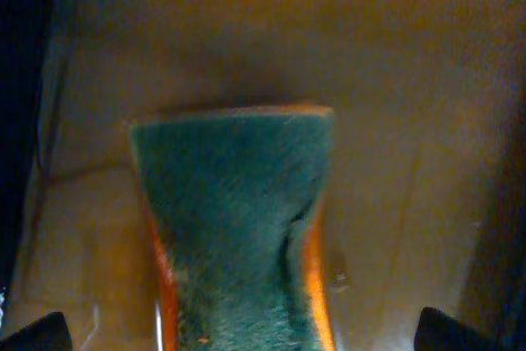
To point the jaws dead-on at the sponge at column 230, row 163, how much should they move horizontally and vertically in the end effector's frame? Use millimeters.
The gripper should go 4 mm to the left and 34 mm up.
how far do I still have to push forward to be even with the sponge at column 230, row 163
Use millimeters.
Looks like 32 mm.
